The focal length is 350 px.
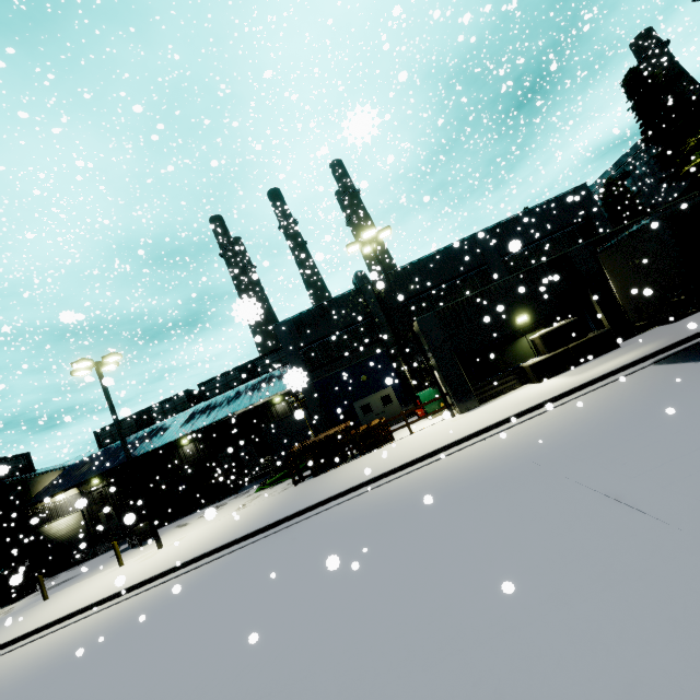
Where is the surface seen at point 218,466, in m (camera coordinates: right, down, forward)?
(-12.19, 10.77, 32.38)

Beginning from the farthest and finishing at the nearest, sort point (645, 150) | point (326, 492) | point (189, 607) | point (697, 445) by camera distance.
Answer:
point (645, 150), point (326, 492), point (189, 607), point (697, 445)

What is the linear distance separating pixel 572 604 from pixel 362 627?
9.28 feet

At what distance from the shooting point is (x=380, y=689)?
3867 millimetres

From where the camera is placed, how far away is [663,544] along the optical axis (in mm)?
4125

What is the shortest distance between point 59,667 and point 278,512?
6.66 m

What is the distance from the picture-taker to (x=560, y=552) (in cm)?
475

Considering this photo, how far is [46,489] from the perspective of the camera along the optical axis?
2889 centimetres

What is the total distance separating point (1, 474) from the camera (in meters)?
4.24

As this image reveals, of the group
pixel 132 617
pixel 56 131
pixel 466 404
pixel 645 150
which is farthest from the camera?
pixel 645 150

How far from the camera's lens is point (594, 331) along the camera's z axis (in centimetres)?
1577

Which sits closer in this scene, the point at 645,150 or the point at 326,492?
the point at 326,492

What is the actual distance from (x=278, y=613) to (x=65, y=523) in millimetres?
35049

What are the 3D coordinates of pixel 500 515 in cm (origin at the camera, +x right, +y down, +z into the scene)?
(276, 304, 641)

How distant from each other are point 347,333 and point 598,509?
21013 mm

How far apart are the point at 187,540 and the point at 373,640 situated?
14.3 metres

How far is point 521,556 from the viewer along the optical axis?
5.04 meters

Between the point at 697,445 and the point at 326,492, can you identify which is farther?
the point at 326,492

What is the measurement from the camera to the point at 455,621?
4352mm

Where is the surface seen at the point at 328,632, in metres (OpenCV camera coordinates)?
(-0.32, 4.25, 5.27)

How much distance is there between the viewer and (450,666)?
3766 millimetres

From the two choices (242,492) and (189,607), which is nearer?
(189,607)

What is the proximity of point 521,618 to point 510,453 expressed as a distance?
5861mm
